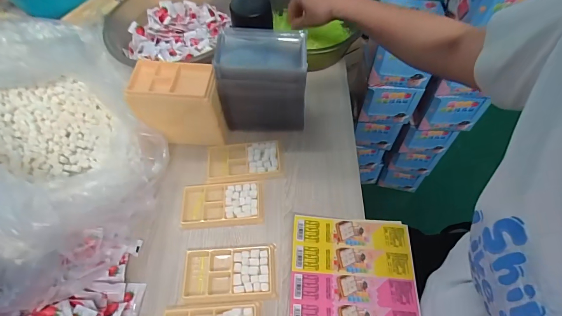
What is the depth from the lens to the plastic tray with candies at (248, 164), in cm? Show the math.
Edge pixels: (207, 165), (280, 158)
True size across the view ≈ 12.7 cm
Size in pixels = sqrt((280 - 207)^2 + (165 - 158)^2) = 73 px
Focal length ≈ 310 px
Distance = focal length * true size / size in pixels = 310 * 12.7 / 73 = 53.9 cm
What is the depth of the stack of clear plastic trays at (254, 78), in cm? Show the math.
Edge pixels: (260, 29), (260, 131)
True size across the view ≈ 17.7 cm
Size in pixels = 131 - 29 = 102 px
Distance = focal length * true size / size in pixels = 310 * 17.7 / 102 = 53.8 cm
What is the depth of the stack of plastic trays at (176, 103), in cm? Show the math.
Edge pixels: (126, 101), (220, 101)
True size across the view ≈ 16.1 cm
Size in pixels = 220 - 126 = 94 px
Distance = focal length * true size / size in pixels = 310 * 16.1 / 94 = 53.1 cm
